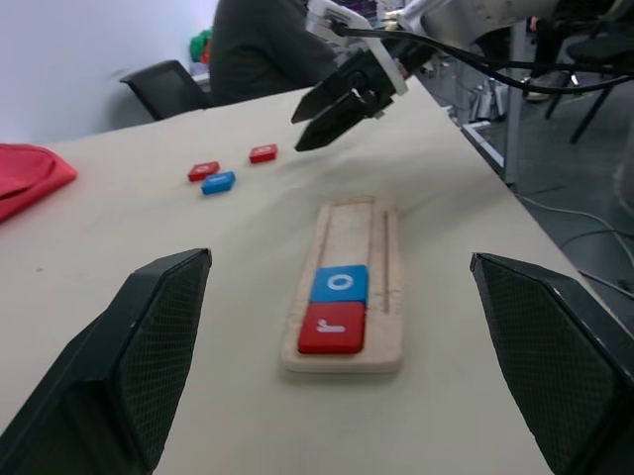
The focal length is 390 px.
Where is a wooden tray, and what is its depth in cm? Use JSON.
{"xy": [358, 228], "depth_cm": 27.4}
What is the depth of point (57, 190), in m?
0.514
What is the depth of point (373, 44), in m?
0.319
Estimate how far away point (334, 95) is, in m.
0.362
